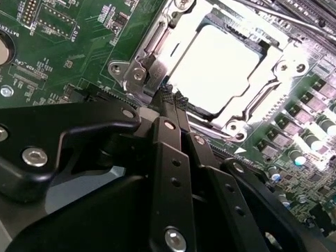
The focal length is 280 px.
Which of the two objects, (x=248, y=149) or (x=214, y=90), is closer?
(x=214, y=90)

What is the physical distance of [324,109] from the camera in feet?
0.606

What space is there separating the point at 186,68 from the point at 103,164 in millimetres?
77

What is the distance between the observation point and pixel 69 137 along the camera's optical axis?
8.6 centimetres

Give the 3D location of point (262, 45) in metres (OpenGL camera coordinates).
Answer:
(0.052, 0.045, -0.157)

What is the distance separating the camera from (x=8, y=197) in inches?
2.62

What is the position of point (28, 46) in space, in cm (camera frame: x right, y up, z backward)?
(-7.9, 4.6, -15.0)

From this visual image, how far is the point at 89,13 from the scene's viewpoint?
144 millimetres

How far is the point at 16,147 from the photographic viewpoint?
68mm

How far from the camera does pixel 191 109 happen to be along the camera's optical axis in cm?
17.5

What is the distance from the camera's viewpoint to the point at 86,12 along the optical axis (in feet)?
0.472

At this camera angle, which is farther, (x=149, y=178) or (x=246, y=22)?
(x=246, y=22)

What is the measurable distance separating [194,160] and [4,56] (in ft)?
0.392

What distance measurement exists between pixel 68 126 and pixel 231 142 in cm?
13.2

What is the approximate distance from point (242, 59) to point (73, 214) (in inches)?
4.95

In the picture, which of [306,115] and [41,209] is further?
[306,115]

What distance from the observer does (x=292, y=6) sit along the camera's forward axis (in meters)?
0.149

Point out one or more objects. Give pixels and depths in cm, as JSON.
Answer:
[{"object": "cpu cover", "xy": [275, 84], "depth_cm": 17.0}, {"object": "thin metal locking lever", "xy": [251, 5], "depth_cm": 14.8}]
